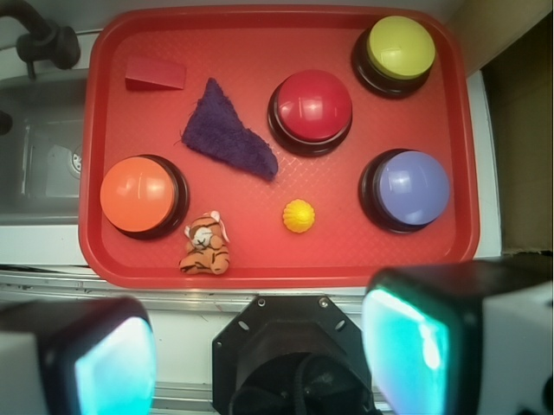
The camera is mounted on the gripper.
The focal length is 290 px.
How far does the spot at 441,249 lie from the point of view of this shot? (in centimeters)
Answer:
32.4
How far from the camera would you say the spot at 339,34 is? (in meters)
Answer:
0.343
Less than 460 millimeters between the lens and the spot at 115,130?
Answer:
yep
